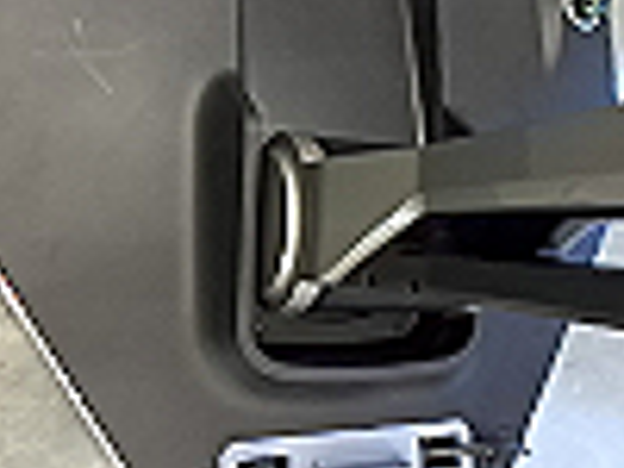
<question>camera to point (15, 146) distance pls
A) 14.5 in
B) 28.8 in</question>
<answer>A</answer>
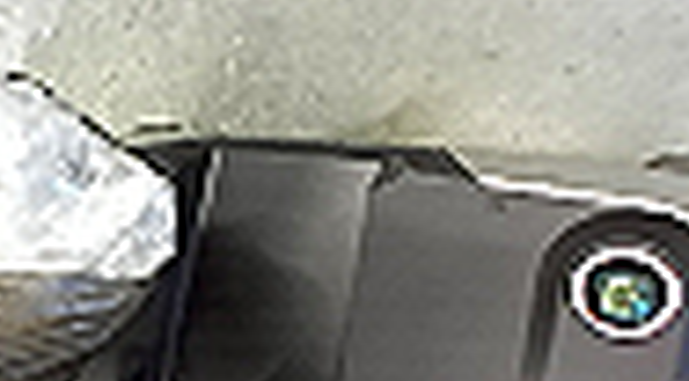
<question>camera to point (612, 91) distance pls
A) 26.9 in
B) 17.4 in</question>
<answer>A</answer>
